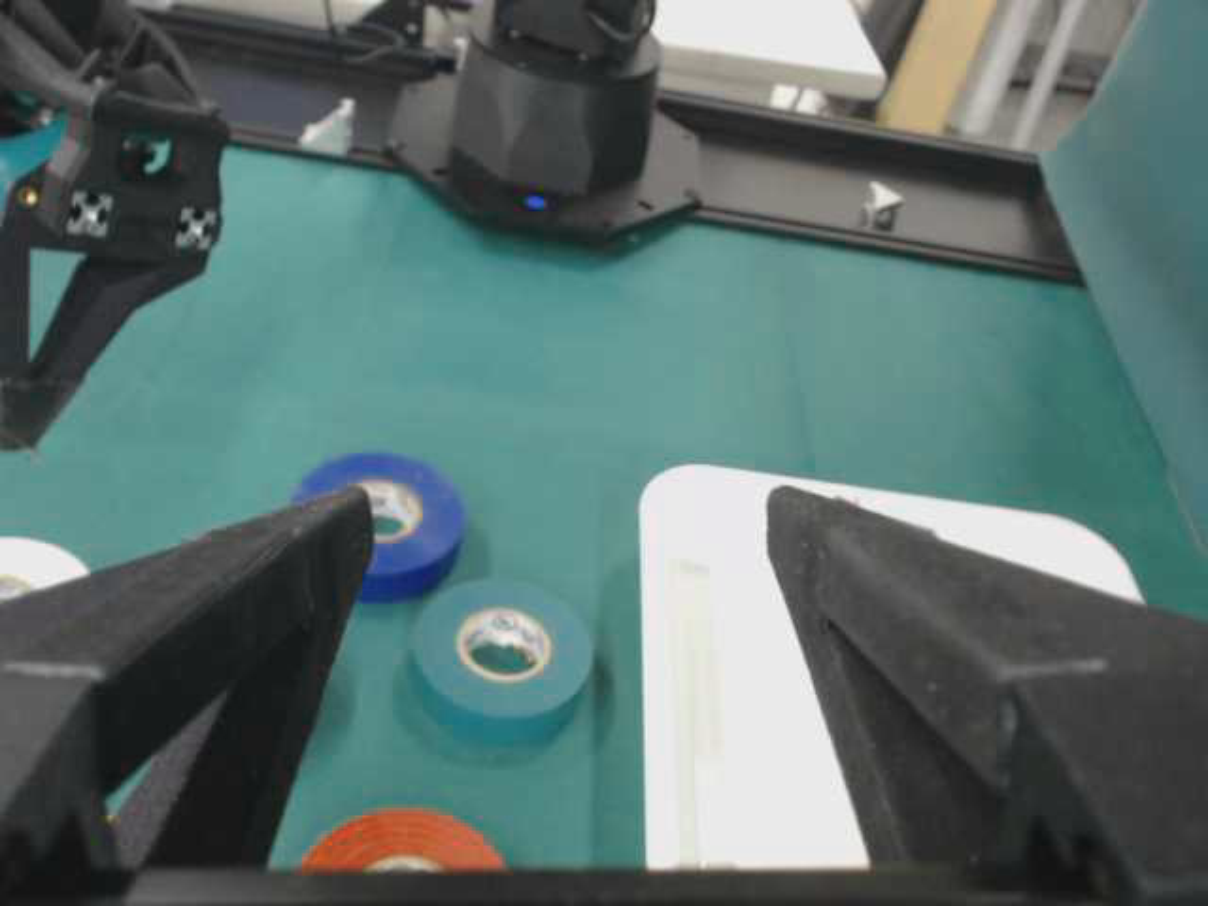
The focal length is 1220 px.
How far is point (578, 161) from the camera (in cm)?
72.0
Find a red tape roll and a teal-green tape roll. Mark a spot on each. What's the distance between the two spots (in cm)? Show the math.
Red tape roll: at (391, 838), depth ≈ 39.9 cm
Teal-green tape roll: at (501, 650), depth ≈ 48.7 cm
Gap across the image ≈ 5.7 cm
Depth gap = 48.7 - 39.9 = 8.8 cm
Total distance = √(gap across the image² + depth gap²) = √(5.7² + 8.8²) = 10.5 cm
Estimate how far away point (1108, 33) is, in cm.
262.0
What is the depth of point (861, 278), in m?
0.76
